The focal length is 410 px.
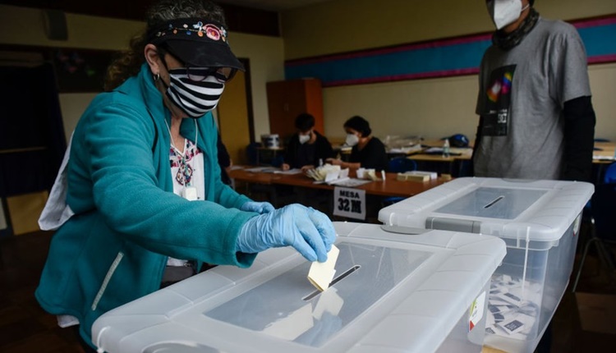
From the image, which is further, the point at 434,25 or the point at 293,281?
the point at 434,25

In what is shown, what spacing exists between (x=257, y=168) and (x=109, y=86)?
11.4ft

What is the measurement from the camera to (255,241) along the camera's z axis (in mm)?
595

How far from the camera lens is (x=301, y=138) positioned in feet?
15.3

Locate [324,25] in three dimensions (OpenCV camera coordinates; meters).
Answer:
(0.28, -2.59, 7.03)

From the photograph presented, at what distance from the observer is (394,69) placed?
20.9ft

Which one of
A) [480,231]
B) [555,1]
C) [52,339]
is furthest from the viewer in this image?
[555,1]

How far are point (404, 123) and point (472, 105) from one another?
3.41 feet

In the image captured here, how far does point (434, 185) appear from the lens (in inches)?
118

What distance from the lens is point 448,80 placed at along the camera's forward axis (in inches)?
232

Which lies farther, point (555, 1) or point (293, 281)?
point (555, 1)

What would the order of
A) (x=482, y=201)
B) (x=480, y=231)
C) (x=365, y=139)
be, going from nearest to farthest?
1. (x=480, y=231)
2. (x=482, y=201)
3. (x=365, y=139)

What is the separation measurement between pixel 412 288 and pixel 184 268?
57 centimetres

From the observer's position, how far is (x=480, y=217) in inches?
36.2

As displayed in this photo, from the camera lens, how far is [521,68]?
5.21 ft

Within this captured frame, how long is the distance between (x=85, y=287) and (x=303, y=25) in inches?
278

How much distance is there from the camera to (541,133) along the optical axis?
5.23 feet

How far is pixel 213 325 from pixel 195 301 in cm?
8

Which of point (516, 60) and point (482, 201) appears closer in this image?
point (482, 201)

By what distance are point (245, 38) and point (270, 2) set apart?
2.39 ft

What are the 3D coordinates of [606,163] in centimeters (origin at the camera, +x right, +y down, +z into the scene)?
(269, -11, 369)

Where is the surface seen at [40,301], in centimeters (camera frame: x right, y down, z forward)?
(-58, 27, 89)

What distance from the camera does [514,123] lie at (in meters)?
1.62
